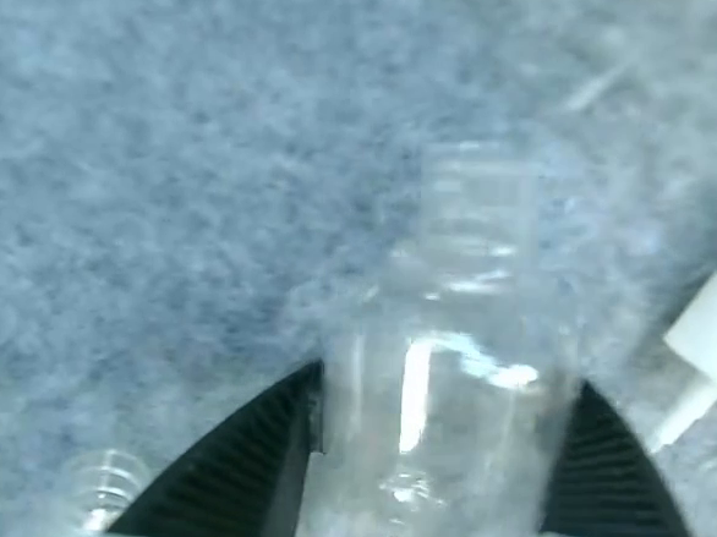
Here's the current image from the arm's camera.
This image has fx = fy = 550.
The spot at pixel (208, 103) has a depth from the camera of 9.9 centimeters.
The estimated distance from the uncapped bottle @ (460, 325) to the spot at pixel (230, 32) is 6.6 centimeters.
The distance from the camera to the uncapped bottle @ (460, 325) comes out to 10.4 centimeters.
